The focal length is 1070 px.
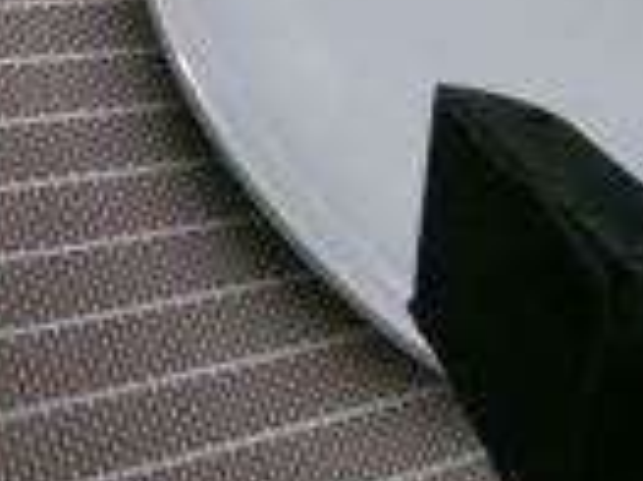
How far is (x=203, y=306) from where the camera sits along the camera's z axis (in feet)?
0.617

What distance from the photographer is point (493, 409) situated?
0.318 feet

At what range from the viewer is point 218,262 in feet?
0.634

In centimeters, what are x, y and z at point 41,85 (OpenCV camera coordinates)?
(-5.2, -2.8, 19.0)

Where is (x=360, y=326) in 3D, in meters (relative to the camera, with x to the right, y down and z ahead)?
(0.006, 0.015, 0.202)

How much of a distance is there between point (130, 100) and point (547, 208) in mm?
125

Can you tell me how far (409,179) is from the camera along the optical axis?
219 mm

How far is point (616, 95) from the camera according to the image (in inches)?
10.38

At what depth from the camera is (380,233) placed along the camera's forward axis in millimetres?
203

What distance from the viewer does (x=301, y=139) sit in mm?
205

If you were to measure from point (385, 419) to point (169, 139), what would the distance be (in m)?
0.063

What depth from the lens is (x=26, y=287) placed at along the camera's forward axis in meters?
0.173

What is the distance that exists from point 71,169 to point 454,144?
0.103 metres

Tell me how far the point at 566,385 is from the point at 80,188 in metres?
0.118

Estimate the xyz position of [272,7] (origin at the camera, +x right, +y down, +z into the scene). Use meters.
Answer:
(-0.010, -0.049, 0.222)

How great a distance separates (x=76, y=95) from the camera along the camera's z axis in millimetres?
193

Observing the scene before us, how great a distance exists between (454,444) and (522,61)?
0.314 feet
